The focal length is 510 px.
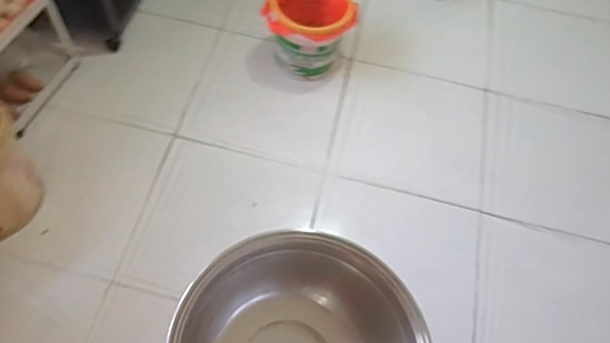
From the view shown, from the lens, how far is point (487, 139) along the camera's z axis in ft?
5.44

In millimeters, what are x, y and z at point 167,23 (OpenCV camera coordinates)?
(-478, -512, 1746)

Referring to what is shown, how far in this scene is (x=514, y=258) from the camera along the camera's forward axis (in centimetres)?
147.0

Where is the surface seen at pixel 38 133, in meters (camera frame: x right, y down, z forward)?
(-0.789, -0.113, 1.484)

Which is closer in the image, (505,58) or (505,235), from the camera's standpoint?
(505,235)

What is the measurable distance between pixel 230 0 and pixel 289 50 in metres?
0.42

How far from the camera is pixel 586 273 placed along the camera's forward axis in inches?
57.17

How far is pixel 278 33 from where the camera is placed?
1.55 m

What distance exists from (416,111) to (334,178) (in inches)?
15.50

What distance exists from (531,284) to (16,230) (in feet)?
4.69

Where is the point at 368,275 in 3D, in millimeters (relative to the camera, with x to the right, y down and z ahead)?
(59, 97, 481)

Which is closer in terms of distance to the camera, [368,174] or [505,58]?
[368,174]

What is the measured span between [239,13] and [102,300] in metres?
1.07

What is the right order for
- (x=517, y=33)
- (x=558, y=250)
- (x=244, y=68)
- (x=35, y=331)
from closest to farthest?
(x=35, y=331) → (x=558, y=250) → (x=244, y=68) → (x=517, y=33)

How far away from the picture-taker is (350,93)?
5.554ft

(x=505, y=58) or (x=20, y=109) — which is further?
(x=505, y=58)

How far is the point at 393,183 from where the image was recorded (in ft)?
5.12

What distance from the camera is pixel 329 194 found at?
1535mm

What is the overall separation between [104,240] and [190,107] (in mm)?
488

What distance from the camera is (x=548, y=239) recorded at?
148.4 centimetres

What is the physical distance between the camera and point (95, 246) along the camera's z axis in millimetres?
1376

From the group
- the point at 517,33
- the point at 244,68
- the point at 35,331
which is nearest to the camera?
the point at 35,331

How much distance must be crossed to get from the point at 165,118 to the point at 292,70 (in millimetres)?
446
